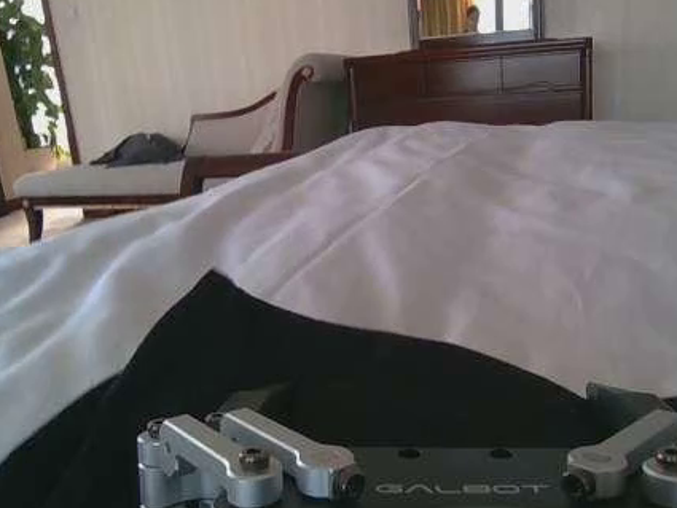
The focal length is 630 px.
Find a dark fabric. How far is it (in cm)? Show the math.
Location: (142, 147)
Edges: (108, 151), (179, 145)
Size in the image = sqrt((179 - 108)**2 + (151 - 145)**2) = 71 px
Actual size ~ 41.4 cm
Distance = focal length * actual size / size in the image = 630 * 41.4 / 71 = 367.4 cm
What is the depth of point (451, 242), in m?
0.461
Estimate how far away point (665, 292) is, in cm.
36.0
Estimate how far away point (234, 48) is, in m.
3.693
